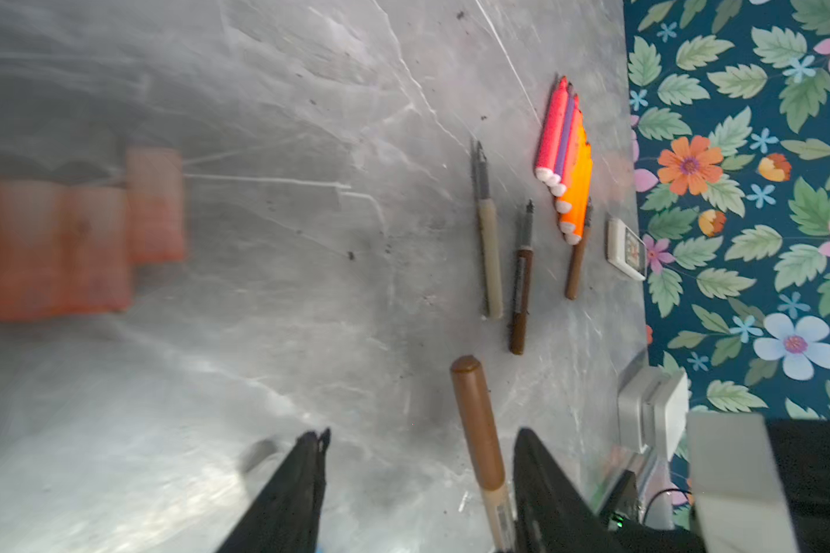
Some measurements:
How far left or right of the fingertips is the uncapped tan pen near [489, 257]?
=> 48 millimetres to the right.
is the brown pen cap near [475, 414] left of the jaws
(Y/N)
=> N.
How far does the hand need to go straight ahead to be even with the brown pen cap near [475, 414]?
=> Roughly 47 millimetres.
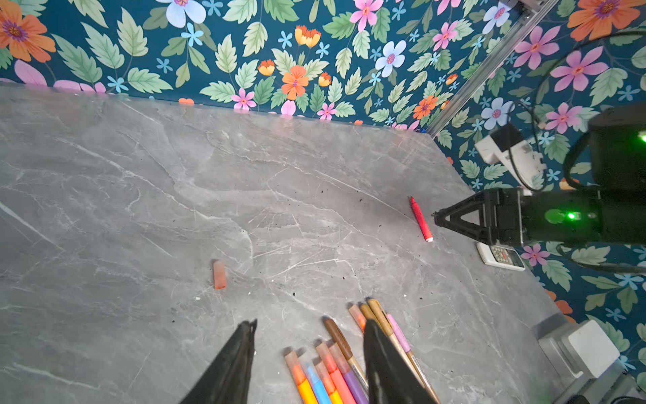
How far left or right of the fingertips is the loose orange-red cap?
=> 136 millimetres to the left.
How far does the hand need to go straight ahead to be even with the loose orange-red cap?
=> Roughly 189 millimetres.
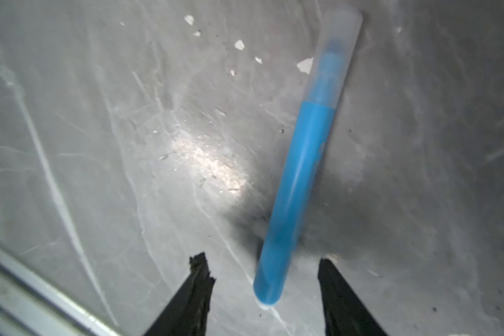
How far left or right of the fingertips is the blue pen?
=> 17 millimetres to the right.
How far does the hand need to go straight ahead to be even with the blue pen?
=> Roughly 18 millimetres.
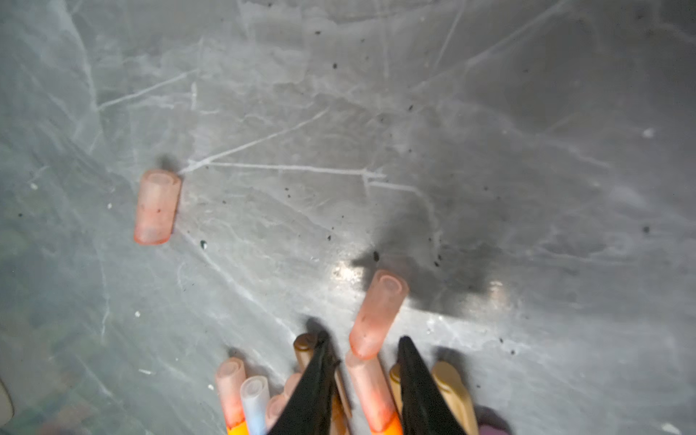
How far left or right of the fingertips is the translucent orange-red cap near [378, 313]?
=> 7 millimetres to the right.
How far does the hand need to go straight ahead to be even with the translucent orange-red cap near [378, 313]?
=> Roughly 11 millimetres.
